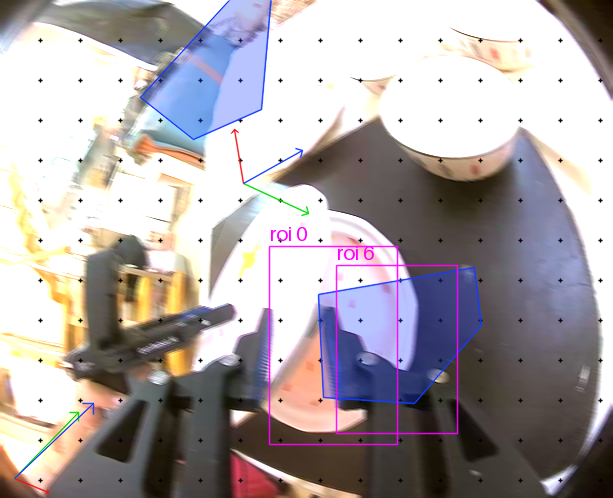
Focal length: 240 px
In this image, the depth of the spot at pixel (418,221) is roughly 17.5 centimetres.
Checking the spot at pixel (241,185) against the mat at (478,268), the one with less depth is the mat at (478,268).
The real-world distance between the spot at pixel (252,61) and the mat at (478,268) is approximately 84.6 centimetres.
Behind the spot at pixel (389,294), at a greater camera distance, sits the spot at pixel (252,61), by 42.9 centimetres.
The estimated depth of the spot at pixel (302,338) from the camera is 10.9 centimetres.
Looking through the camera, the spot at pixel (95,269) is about 13.6 centimetres away.
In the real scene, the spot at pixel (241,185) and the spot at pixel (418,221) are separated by 30.3 centimetres, point to point.
